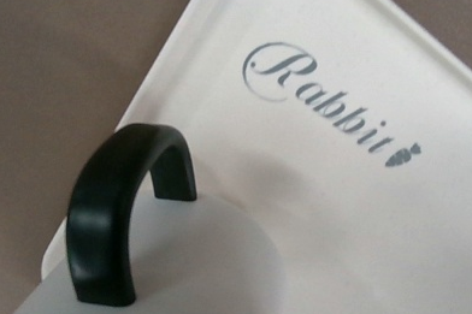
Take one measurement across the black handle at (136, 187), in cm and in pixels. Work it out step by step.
Actual size: about 5.4 cm
Endpoints: (74, 291), (173, 128)
Size in the image = sqrt((173 - 74)^2 + (291 - 128)^2) = 191 px
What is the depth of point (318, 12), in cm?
18.8
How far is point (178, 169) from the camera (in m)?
0.160
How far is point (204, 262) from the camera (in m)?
0.149
